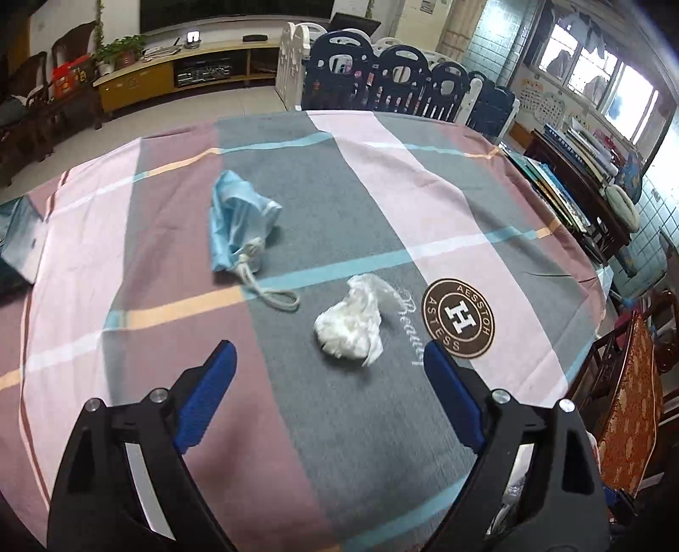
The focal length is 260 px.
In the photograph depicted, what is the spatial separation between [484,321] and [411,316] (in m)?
0.081

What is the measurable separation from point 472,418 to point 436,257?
0.656 feet

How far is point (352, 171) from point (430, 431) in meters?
0.280

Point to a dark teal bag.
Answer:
[17,238]

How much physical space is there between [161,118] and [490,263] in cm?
190.6

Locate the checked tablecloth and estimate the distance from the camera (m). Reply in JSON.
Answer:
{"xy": [382, 191], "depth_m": 0.285}

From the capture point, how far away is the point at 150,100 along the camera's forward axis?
1328 mm

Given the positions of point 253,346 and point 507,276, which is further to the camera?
point 507,276

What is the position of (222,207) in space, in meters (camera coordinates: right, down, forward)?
(-0.084, -0.052, 0.190)

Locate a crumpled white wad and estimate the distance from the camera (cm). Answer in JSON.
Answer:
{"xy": [348, 327], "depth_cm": 16.6}

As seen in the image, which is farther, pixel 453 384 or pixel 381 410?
pixel 381 410

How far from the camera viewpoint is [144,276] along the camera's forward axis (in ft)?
0.582

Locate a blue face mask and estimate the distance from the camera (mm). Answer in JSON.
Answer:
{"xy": [238, 221], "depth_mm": 188}

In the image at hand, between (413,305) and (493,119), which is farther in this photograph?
(493,119)

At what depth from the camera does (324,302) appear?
0.646ft

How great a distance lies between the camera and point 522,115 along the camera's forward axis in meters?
2.181

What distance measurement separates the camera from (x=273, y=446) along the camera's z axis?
13.3 cm

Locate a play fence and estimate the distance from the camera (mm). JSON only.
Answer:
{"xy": [403, 81], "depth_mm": 1160}

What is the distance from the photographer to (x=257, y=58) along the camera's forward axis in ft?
4.709

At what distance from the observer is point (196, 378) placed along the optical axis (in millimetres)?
79

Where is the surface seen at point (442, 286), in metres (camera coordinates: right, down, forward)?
(0.106, 0.012, 0.225)

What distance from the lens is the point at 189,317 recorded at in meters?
0.169
